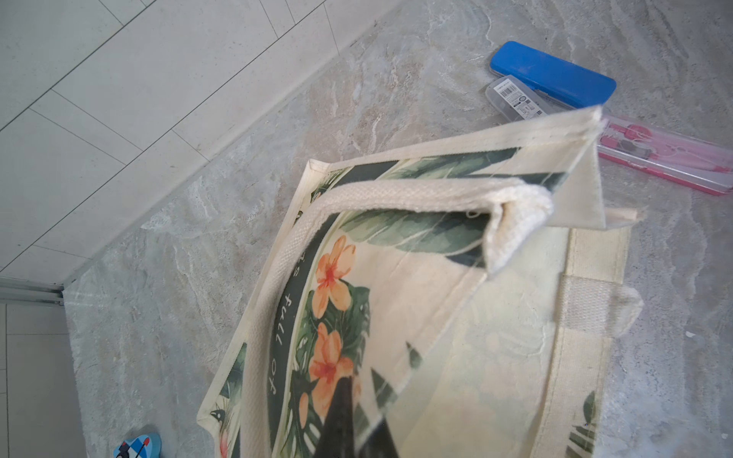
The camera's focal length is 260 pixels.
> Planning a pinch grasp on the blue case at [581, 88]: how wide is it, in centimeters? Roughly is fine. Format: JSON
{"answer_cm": 5}
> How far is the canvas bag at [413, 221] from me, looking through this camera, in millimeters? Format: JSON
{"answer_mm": 101}
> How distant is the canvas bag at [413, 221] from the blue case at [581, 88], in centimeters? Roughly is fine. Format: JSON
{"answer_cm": 41}
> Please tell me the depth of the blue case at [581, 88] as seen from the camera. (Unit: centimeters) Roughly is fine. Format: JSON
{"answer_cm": 34}
